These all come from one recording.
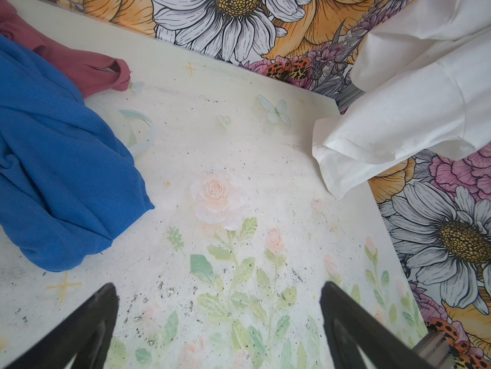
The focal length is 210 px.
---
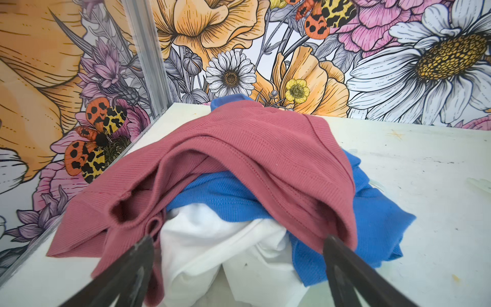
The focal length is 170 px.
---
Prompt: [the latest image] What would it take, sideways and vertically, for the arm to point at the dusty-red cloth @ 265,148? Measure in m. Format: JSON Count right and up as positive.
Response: {"right_m": 0.022, "up_m": 0.025}

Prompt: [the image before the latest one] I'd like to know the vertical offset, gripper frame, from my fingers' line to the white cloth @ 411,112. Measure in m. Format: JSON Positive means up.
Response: {"up_m": 0.023}

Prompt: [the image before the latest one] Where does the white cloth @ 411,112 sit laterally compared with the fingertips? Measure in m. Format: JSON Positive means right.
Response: {"right_m": 0.332}

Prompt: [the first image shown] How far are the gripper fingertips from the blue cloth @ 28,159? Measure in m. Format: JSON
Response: {"value_m": 0.244}

